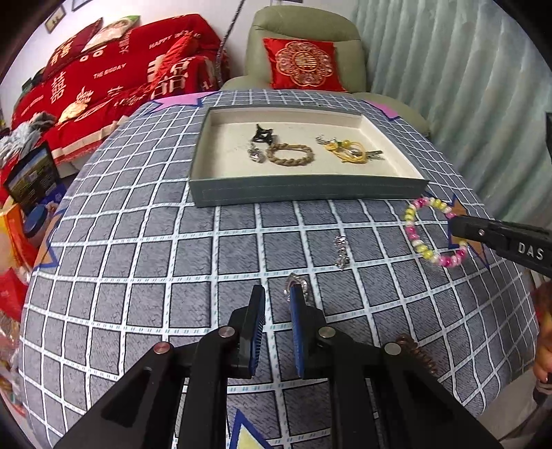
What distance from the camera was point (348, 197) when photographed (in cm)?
22.9

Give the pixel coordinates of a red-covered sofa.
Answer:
(114,69)

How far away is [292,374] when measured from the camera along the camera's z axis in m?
0.123

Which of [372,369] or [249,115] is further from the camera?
[249,115]

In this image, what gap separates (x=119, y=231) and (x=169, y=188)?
0.077 metres

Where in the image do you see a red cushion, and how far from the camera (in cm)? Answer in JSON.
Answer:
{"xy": [304, 64], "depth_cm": 83.8}

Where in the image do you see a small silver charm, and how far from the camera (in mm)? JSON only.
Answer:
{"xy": [341, 250], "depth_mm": 187}

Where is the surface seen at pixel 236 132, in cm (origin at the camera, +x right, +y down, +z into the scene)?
(-6.6, -16.2, 30.1)

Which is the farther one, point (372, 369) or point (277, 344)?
point (277, 344)

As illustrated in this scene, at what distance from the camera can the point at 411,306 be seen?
6.18 inches

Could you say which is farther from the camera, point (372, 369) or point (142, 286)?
point (142, 286)

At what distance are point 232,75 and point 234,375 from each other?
1.774 meters

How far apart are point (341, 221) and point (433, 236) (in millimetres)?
127

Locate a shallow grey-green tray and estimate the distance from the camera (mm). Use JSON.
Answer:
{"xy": [306, 192], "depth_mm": 212}

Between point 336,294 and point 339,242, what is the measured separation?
0.051 m

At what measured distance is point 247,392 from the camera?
0.369ft

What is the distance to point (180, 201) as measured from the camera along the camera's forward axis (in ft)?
0.684

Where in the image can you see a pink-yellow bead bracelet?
(419,241)

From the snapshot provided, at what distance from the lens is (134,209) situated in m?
0.197

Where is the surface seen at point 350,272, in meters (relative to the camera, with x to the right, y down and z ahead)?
(0.062, 0.031, 0.175)

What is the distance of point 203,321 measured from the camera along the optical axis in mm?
139

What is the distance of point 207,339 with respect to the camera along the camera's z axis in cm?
7.1

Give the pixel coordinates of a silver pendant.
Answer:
[299,282]
